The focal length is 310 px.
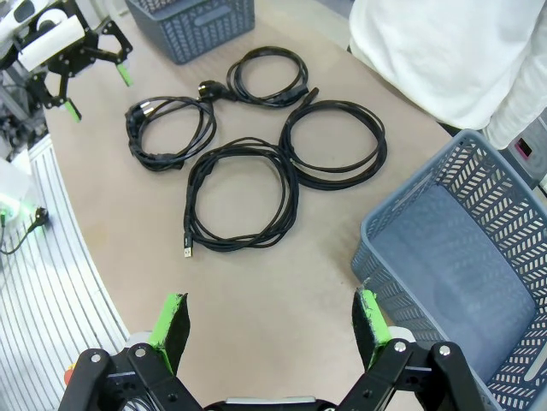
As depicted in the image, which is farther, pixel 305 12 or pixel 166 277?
pixel 305 12

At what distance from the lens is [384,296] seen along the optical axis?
0.332 m

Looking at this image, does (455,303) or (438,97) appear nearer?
(455,303)

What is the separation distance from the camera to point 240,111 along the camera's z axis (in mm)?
507

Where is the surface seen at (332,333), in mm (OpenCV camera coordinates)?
(75, 154, 366)

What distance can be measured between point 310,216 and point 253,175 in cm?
10.6

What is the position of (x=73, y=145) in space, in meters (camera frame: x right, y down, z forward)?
(-0.394, -0.131, 0.511)

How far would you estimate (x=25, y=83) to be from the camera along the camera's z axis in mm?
1503

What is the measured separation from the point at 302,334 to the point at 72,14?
490 mm

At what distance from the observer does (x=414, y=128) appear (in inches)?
18.83

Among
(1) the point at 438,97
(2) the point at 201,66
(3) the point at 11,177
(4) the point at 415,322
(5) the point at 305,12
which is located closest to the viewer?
(4) the point at 415,322

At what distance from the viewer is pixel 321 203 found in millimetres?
435

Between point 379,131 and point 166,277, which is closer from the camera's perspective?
point 166,277

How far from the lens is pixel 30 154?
69.6cm

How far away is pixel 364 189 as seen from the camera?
1.442 feet

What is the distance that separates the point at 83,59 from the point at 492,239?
2.117 ft

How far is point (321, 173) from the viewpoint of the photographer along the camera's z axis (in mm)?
452

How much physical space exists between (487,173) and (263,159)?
326 mm

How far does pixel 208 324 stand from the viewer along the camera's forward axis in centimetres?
37.8

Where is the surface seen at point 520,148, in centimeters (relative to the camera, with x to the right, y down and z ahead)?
(104.4, -26.5, 98.2)

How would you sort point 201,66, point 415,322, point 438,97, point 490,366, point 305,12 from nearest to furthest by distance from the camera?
point 415,322
point 490,366
point 438,97
point 201,66
point 305,12

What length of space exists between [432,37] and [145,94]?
52.9cm

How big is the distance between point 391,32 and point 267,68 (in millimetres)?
243
